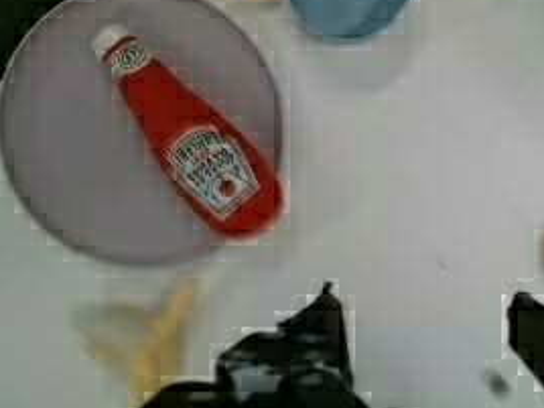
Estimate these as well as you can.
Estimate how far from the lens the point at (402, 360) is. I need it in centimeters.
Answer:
55.0
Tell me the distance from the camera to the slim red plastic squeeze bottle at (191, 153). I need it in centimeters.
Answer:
49.1
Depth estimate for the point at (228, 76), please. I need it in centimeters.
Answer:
55.5
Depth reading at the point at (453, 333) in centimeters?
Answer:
54.9
